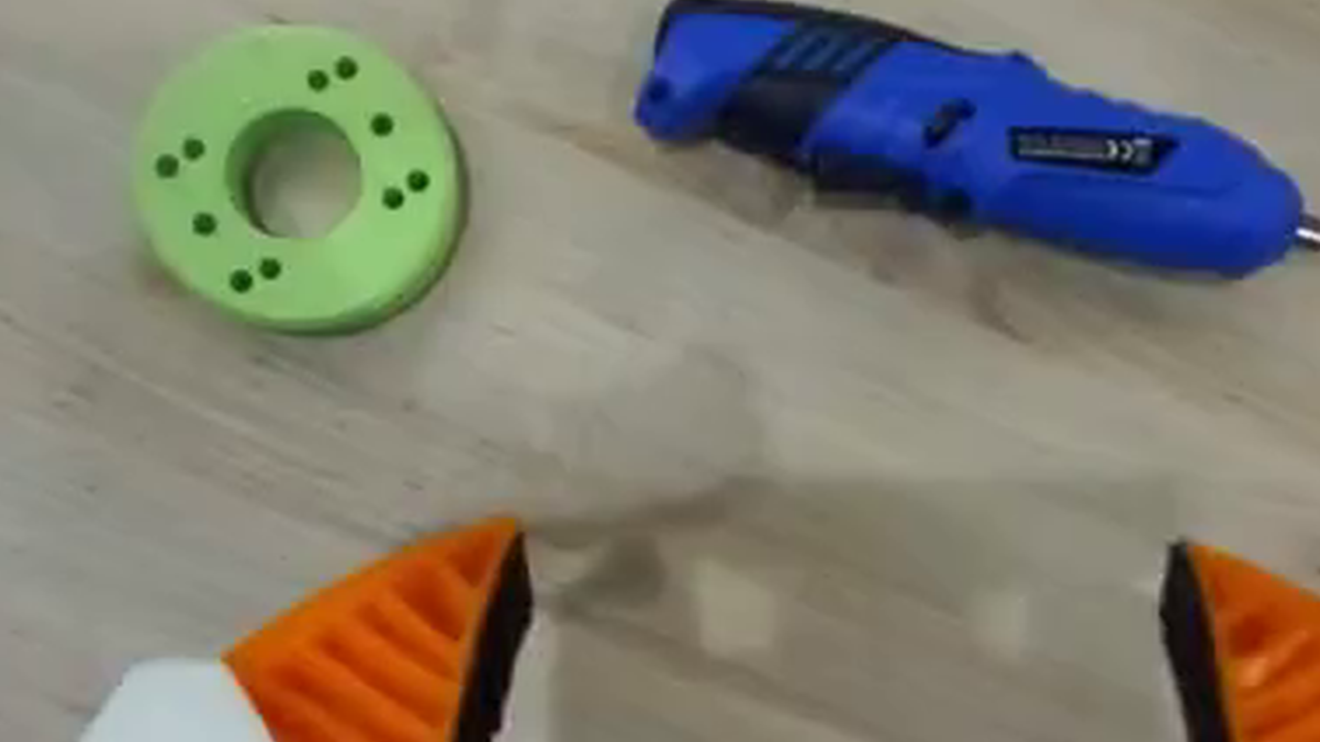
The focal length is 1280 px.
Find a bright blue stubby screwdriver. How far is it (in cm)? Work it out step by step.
Position in the image: (940, 124)
Edges: (654, 61), (1303, 209)
Span in the image = √((1303 - 654)² + (209 - 61)²) = 666 px
True span ≈ 19.8 cm
Distance from the camera = focal length × true span / span in the image = 1280 × 19.8 / 666 = 38.1 cm
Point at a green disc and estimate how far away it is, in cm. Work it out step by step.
Position in the image: (285, 78)
Edges: (134, 178), (460, 178)
Span in the image = 460 - 134 = 326 px
True span ≈ 9.0 cm
Distance from the camera = focal length × true span / span in the image = 1280 × 9.0 / 326 = 35.3 cm
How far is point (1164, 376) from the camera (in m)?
0.420
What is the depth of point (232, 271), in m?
0.363
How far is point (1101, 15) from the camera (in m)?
0.422
